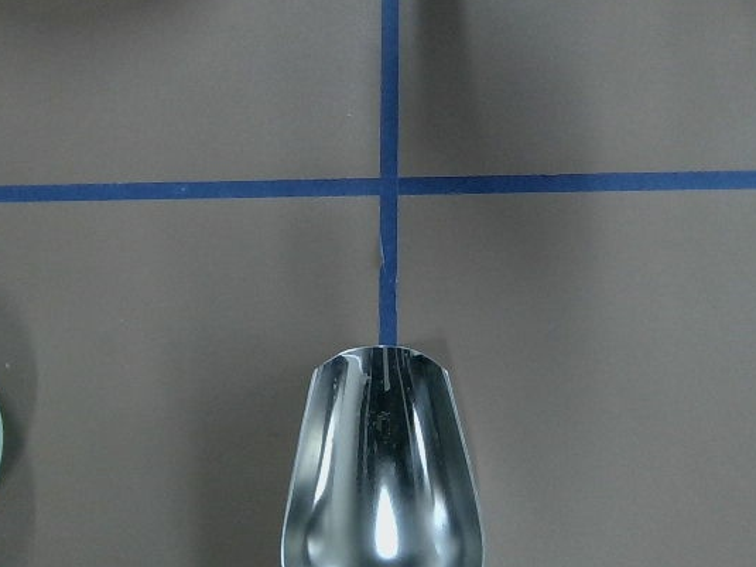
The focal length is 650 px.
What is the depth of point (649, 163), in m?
0.36
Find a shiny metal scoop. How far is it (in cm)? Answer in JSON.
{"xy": [382, 530], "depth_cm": 32.4}
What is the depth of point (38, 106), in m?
0.39
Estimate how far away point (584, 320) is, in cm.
35.5
